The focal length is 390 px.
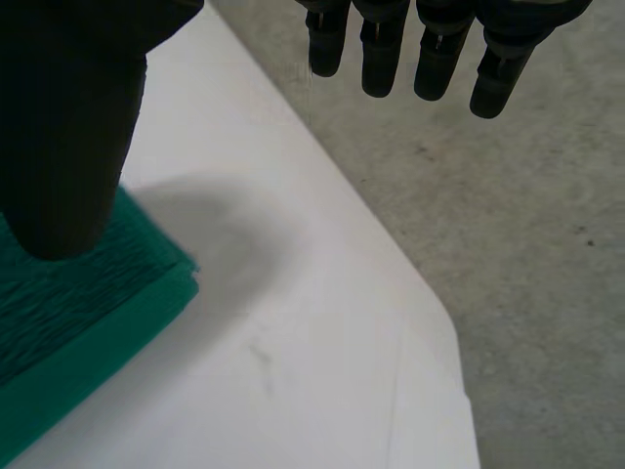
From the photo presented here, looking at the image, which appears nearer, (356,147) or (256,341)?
(256,341)

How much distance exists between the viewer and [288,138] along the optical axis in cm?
44.9

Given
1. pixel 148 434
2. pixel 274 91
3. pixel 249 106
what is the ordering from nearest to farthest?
pixel 148 434 → pixel 249 106 → pixel 274 91

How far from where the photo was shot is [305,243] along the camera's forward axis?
1.109ft

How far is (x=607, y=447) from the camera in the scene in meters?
0.581

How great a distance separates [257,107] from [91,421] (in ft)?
1.147

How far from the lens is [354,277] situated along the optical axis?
1.242 feet

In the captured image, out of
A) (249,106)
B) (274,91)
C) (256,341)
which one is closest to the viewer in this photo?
(256,341)

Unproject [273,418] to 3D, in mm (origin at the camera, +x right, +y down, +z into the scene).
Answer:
(-18, 96, 197)

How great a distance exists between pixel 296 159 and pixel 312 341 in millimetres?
229

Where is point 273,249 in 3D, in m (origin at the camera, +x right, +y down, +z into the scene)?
(-0.027, 0.014, 0.293)

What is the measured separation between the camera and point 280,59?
0.504 meters

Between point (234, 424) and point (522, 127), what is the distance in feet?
1.563

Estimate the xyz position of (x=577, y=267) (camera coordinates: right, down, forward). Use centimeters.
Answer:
(36.0, 4.8, 51.0)

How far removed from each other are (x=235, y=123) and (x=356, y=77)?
214 mm

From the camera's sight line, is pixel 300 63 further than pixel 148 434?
Yes

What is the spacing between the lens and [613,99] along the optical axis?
0.442 m

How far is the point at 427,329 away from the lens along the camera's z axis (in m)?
0.460

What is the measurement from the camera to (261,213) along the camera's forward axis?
30.9 centimetres

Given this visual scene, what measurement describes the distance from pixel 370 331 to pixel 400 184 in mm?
263

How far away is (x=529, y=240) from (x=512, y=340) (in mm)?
158

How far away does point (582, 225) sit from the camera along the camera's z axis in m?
0.493

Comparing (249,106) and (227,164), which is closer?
(227,164)
